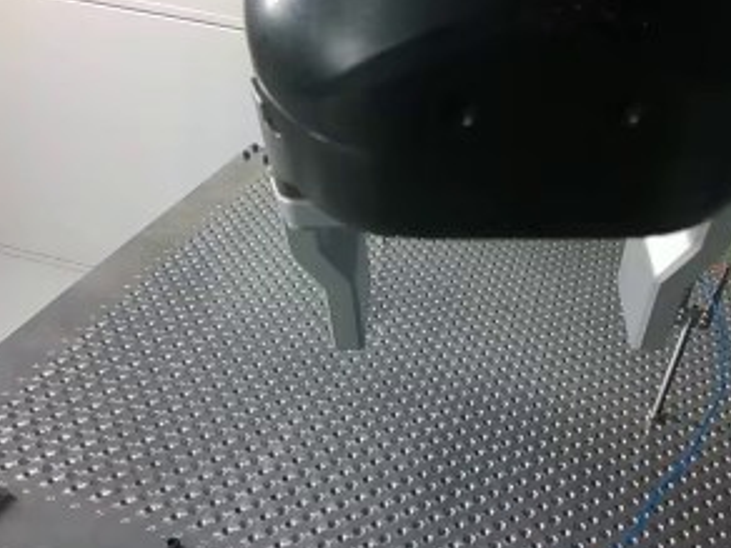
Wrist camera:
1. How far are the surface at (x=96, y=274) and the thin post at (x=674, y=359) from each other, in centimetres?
58.4 centimetres
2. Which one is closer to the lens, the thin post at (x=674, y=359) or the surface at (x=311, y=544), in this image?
the surface at (x=311, y=544)
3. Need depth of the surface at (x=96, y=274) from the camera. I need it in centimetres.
82.7 centimetres
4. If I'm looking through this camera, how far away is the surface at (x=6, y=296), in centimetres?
201.2 centimetres
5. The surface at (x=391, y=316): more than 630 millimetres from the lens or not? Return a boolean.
true
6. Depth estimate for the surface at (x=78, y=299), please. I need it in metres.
0.786 metres
